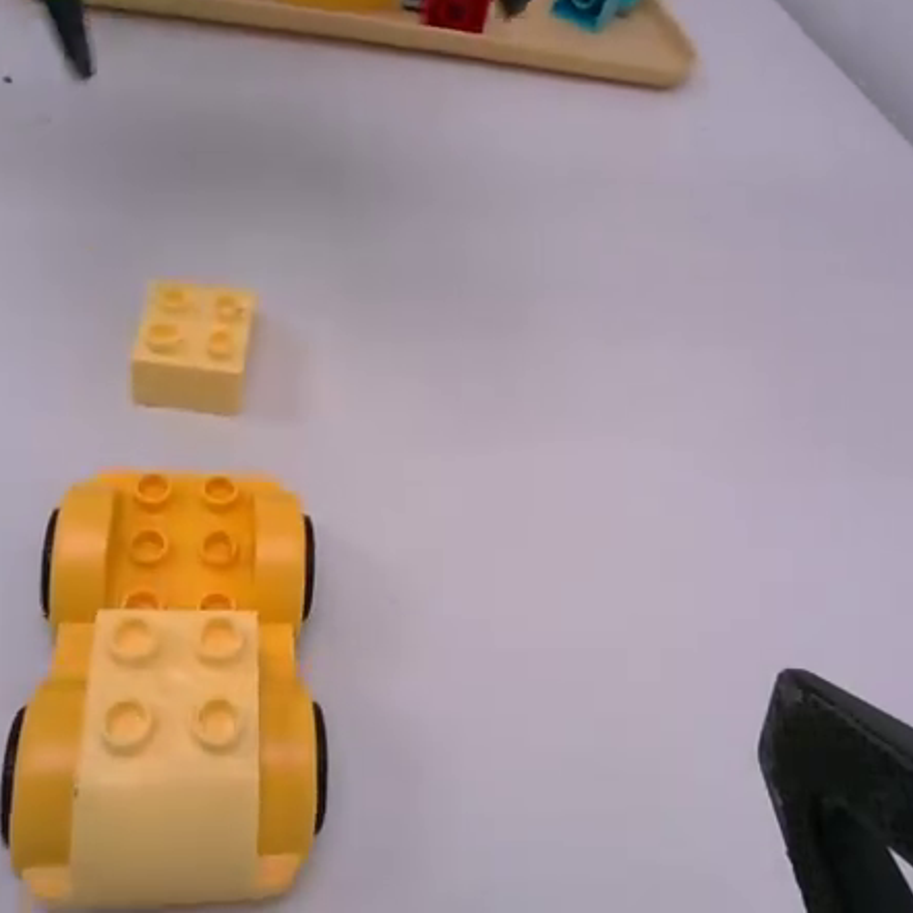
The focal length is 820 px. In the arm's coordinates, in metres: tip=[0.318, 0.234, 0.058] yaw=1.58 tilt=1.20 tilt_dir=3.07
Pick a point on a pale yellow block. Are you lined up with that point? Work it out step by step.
Pale yellow block: pixel (166, 771)
Where the gripper would land if lowered vertically: (291, 884)
Gap right in the image: about -0.026 m
Gap up in the image: about 0.012 m
Image right, in the arm's axes = (cos(yaw), sin(yaw)) = (cos(1.58), sin(1.58)) = (-0.009, 1.000)
Image up, in the arm's axes = (-sin(yaw), cos(yaw)) = (-1.000, -0.009)
Move = gap right * image right + gap up * image up = -0.026 * (-0.009, 1.000) + 0.012 * (-1.000, -0.009) = (-0.012, -0.026) m
Target = tip + move = (0.318, 0.234) + (-0.012, -0.026) = (0.306, 0.208) m
Length of the move = sqrt((-0.012)^2 + (-0.026)^2) = 0.029 m
Lined up (within 0.02 m)? 0.029 >= 0.02, so no
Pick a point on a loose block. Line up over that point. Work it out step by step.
Loose block: pixel (193, 346)
Where the gripper would land if lowered vertically: (291, 884)
Gap right in the image: about -0.038 m
Gap up in the image: about 0.137 m
Image right, in the arm's axes = (cos(yaw), sin(yaw)) = (cos(1.58), sin(1.58)) = (-0.009, 1.000)
Image up, in the arm's axes = (-sin(yaw), cos(yaw)) = (-1.000, -0.009)
Move = gap right * image right + gap up * image up = -0.038 * (-0.009, 1.000) + 0.137 * (-1.000, -0.009) = (-0.137, -0.039) m
Target = tip + move = (0.318, 0.234) + (-0.137, -0.039) = (0.181, 0.195) m
Length of the move = sqrt((-0.137)^2 + (-0.039)^2) = 0.142 m
Already lined up (within 0.02 m)? 0.142 >= 0.02, so no
